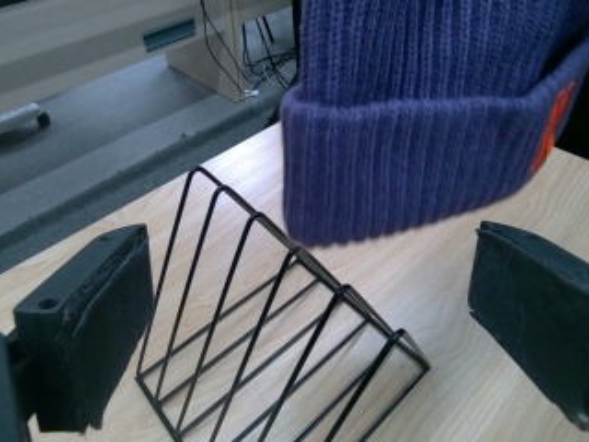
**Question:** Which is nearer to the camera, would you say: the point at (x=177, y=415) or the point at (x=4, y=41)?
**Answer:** the point at (x=177, y=415)

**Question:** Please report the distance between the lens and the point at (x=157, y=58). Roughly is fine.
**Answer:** 202 centimeters

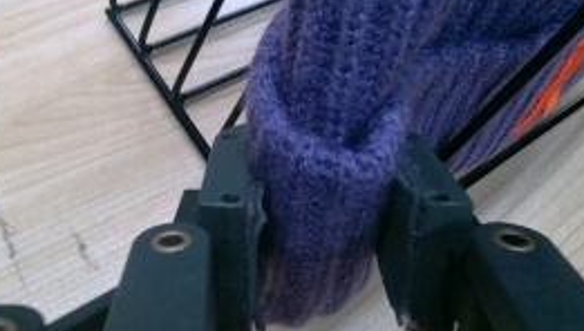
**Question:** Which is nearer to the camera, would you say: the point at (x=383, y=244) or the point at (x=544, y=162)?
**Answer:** the point at (x=383, y=244)

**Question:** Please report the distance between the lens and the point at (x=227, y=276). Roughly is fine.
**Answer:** 8 centimeters

